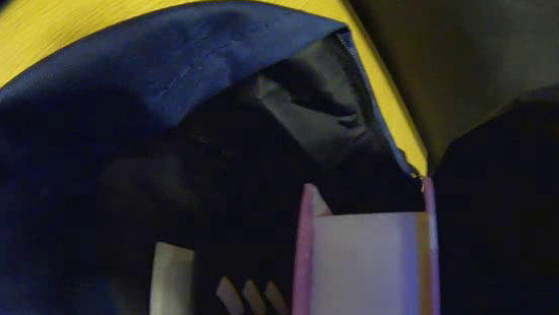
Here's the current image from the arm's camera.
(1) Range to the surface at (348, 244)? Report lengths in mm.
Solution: 73 millimeters
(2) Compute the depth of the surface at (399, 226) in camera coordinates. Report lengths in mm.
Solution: 71 millimeters
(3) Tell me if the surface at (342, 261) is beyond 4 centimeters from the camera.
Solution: yep
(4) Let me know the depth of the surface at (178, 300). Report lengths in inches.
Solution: 4.2 inches
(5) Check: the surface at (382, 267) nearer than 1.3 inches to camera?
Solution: nope
